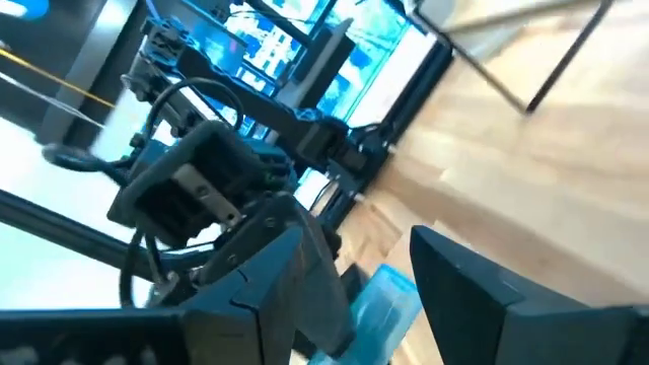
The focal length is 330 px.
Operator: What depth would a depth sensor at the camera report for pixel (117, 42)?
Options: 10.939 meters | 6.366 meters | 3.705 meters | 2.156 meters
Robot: 2.156 meters
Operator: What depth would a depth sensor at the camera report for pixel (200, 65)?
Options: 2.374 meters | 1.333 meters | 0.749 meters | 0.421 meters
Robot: 0.421 meters
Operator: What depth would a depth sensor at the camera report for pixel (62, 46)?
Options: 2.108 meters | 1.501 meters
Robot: 2.108 meters
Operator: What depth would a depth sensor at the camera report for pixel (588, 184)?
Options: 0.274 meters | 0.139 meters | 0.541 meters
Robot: 0.274 meters
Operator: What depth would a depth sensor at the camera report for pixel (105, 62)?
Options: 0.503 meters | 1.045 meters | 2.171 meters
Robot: 2.171 meters
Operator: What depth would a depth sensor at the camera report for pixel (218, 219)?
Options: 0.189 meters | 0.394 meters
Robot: 0.189 meters
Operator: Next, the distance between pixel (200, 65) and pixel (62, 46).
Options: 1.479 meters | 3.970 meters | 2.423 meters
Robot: 2.423 meters
